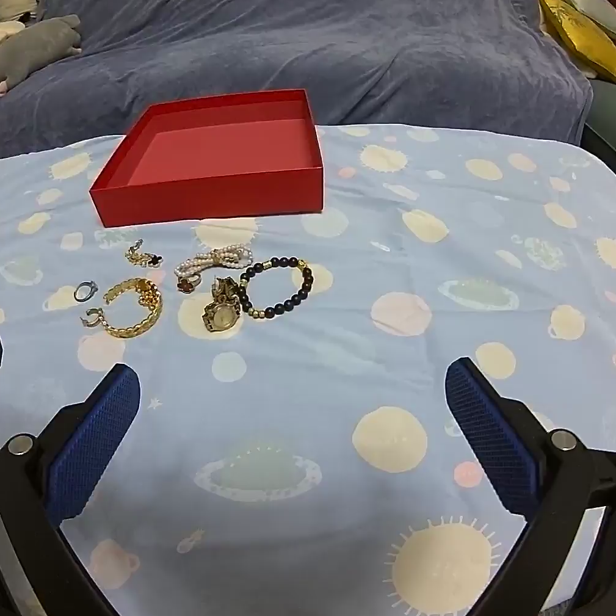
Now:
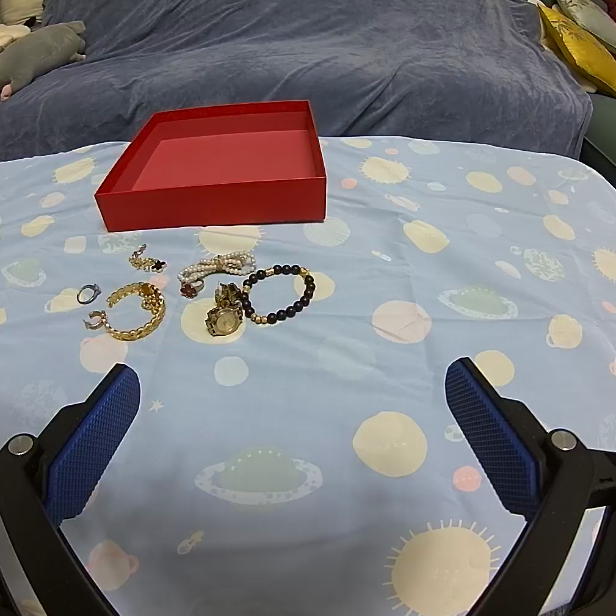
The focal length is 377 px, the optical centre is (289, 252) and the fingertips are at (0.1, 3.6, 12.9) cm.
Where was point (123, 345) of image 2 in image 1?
[120, 342]
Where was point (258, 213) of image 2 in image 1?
[255, 205]
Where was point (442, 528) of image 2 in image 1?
[443, 524]
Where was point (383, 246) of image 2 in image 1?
[381, 236]
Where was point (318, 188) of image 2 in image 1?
[316, 178]
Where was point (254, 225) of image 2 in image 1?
[251, 217]
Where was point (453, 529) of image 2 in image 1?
[453, 526]
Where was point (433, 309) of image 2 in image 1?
[433, 301]
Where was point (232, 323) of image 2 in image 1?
[229, 318]
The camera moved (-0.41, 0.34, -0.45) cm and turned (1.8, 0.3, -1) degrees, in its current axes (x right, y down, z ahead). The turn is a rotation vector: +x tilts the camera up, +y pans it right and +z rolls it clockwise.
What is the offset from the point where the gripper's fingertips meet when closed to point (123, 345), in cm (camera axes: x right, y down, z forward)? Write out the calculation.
In image 1: (120, 342)
Lens distortion: too large to triangulate
Depth by eye ~ 27.0 cm
Right of the camera ~ -13.1 cm
Down from the camera ~ 7.3 cm
Offset = (right, down, depth) - fingertips = (-13.1, 7.3, 27.0) - (0.1, 3.6, 12.9) = (-13.2, 3.7, 14.1) cm
Between the fingers? no
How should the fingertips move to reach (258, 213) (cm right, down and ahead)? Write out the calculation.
In image 1: (255, 205)
Lens distortion: small
Corrected for the turn = (255, 205) rotated by (-1.8, -0.3, 1) degrees = (254, 216)
Disparity in x = 254 - 258 = -4 px, too small to triangulate
Depth by eye ~ 37.3 cm
Right of the camera = (x - centre x) * depth / focal length = (258 - 289) * 37.3 / 377 = -3.1 cm
Down from the camera = (y - centre y) * depth / focal length = (213 - 252) * 37.3 / 377 = -3.9 cm
Offset = (right, down, depth) - fingertips = (-3.1, -3.9, 37.3) - (0.1, 3.6, 12.9) = (-3.2, -7.5, 24.4) cm
Between the fingers? no
